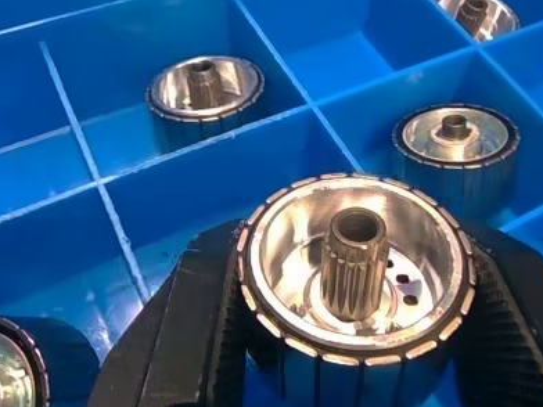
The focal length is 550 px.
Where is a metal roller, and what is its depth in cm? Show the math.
Position in the image: (359, 305)
Edge pixels: (244, 299), (471, 299)
Size in the image = 471 − 244 = 227 px
Physical size ≈ 3.2 cm
Distance = focal length × physical size / size in the image = 550 × 3.2 / 227 = 7.8 cm
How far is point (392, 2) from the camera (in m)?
0.18
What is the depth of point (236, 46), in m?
0.17
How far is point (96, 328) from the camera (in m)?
0.14
